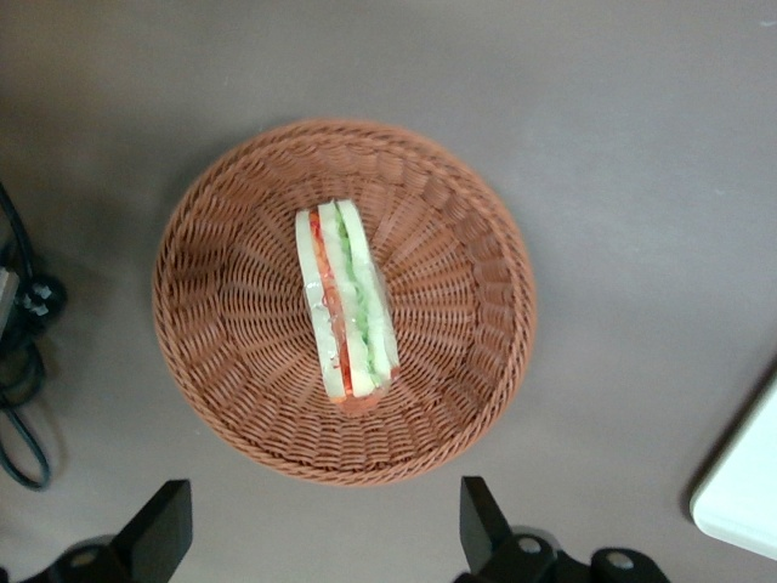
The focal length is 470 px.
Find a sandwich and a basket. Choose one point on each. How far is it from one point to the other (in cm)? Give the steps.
Sandwich: at (344, 286), depth ≈ 31.9 cm
Basket: at (449, 252), depth ≈ 38.1 cm
Offset across the image ≈ 8.4 cm
Depth offset = 38.1 − 31.9 = 6.2 cm
Straight-line distance = √(offset across the image² + depth offset²) = √(8.4² + 6.2²) = 10.4 cm
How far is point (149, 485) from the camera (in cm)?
47.2
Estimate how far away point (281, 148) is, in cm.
32.9
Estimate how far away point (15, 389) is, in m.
0.435
